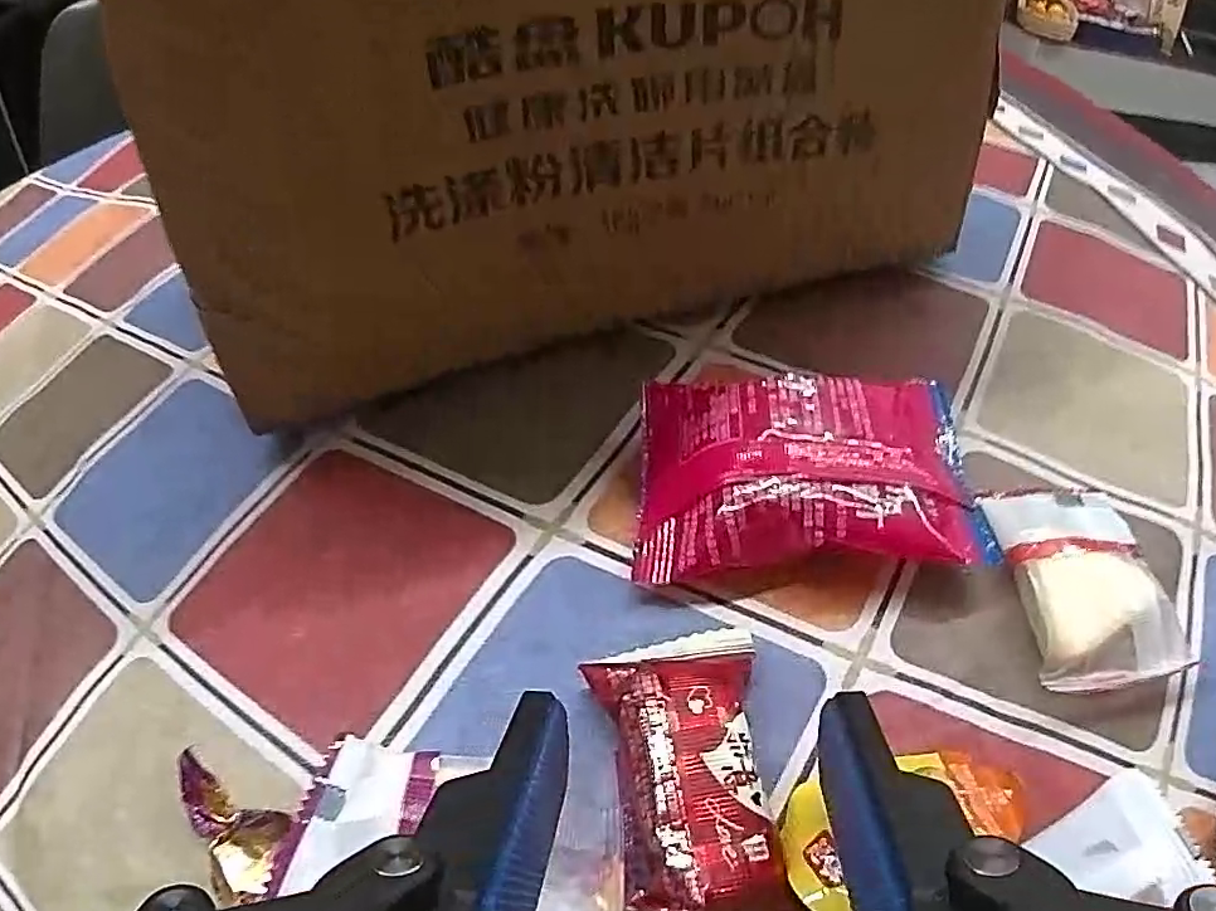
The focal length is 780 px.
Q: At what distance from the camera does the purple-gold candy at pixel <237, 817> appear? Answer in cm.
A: 12 cm.
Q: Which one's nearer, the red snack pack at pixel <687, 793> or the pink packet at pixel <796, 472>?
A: The red snack pack.
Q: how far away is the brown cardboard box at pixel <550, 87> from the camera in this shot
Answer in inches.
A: 6 in.
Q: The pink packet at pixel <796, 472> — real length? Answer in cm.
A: 7 cm.
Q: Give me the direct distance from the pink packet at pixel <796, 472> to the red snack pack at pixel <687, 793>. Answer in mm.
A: 71 mm.
